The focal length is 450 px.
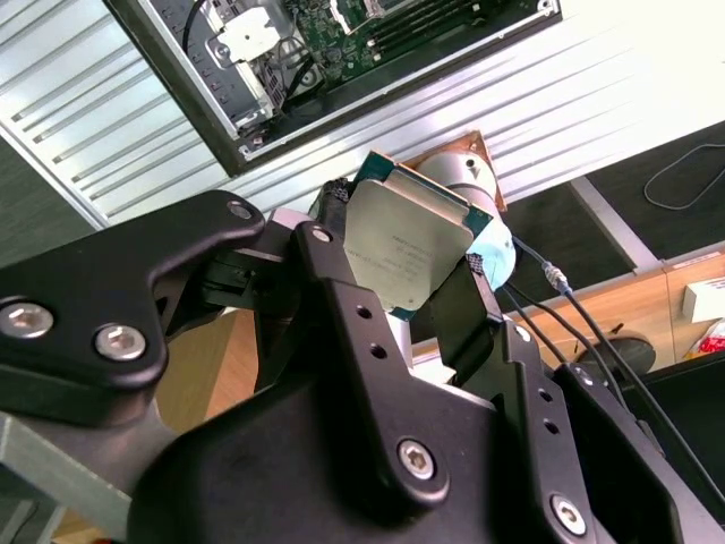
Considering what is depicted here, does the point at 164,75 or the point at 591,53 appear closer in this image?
the point at 164,75

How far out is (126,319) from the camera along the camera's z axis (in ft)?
0.22

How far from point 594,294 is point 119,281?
118.5 centimetres

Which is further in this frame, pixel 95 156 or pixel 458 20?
pixel 95 156

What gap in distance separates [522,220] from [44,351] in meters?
1.89

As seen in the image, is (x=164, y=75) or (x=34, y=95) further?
(x=34, y=95)

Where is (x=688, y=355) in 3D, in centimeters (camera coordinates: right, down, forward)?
(88.7, 23.3, 120.3)

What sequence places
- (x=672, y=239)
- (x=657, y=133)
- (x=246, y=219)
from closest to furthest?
1. (x=246, y=219)
2. (x=657, y=133)
3. (x=672, y=239)

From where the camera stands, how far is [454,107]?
69.8 centimetres

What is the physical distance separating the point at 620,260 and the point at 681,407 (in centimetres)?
98.6

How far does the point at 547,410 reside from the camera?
9.0 centimetres

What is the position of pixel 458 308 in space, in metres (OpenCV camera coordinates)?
(0.031, 0.013, 0.144)

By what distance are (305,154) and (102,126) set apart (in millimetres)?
328

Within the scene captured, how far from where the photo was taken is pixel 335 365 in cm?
7.7

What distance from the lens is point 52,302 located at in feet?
0.21

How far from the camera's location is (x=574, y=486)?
2.95 inches

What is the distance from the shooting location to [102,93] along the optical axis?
2.251 ft

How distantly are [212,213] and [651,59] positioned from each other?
2.558 ft

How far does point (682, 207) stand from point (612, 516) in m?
2.07

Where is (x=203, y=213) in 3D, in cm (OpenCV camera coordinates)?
(-3.5, -1.2, 9.8)

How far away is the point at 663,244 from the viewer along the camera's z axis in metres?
1.85

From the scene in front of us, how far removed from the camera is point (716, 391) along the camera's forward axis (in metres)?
1.06

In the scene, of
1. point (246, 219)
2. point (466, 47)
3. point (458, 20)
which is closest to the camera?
point (246, 219)
